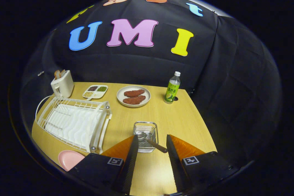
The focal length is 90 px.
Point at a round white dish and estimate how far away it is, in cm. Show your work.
Position in the image: (133, 96)
Endpoints: (117, 96), (151, 96)
Size in the image = 151 − 117 = 34 px
Physical size ≈ 20.0 cm
Distance from the camera = focal length × physical size / size in the image = 90 × 20.0 / 34 = 52.9 cm
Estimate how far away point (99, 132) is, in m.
0.284
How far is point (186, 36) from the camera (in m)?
0.518
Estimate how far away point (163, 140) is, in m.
0.325
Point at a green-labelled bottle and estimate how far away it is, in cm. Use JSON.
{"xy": [172, 88], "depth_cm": 46.0}
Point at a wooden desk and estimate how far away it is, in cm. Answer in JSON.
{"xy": [178, 119], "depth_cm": 43.8}
